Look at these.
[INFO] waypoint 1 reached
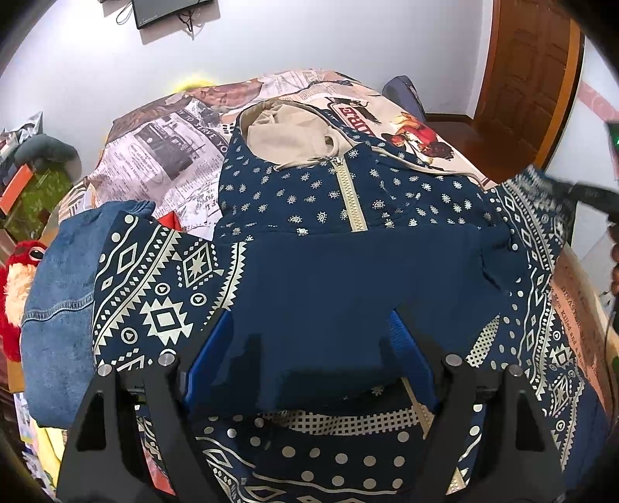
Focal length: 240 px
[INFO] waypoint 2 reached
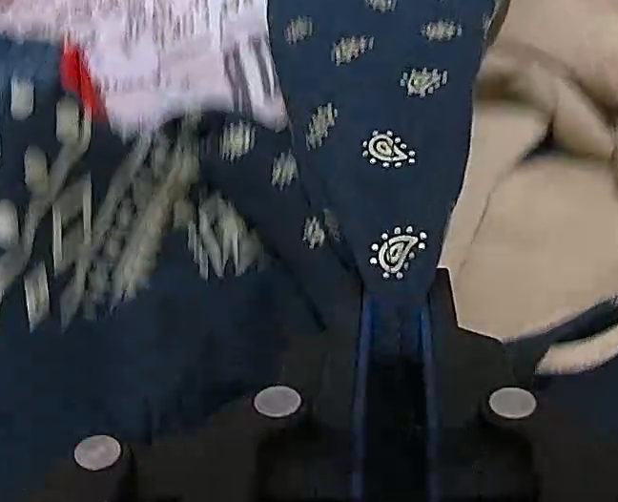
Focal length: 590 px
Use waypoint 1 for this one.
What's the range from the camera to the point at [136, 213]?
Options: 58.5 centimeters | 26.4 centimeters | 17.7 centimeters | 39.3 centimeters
17.7 centimeters
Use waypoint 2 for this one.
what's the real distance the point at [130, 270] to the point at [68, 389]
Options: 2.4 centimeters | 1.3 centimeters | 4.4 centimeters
4.4 centimeters
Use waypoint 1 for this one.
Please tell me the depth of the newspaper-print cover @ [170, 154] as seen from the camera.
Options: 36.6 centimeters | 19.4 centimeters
36.6 centimeters
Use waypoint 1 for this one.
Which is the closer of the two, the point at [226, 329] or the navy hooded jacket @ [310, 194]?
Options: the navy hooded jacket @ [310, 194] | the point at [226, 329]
the point at [226, 329]
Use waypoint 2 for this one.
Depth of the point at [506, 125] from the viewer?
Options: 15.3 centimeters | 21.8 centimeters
15.3 centimeters
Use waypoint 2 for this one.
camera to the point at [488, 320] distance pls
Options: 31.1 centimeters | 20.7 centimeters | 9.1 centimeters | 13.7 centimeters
13.7 centimeters
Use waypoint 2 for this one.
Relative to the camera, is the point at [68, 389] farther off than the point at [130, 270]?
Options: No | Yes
No
